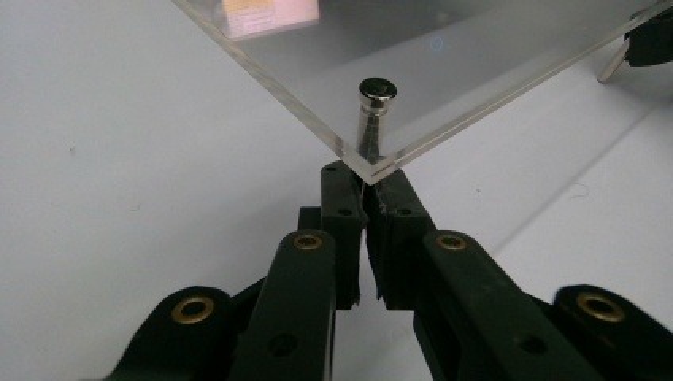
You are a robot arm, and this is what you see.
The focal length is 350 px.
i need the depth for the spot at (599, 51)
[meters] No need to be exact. 0.24 meters
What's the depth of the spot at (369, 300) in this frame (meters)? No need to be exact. 0.12 meters
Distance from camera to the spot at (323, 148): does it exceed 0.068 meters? yes
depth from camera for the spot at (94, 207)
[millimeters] 117 millimeters
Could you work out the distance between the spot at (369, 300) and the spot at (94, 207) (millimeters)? 99 millimeters
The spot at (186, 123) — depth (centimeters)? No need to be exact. 14 centimeters
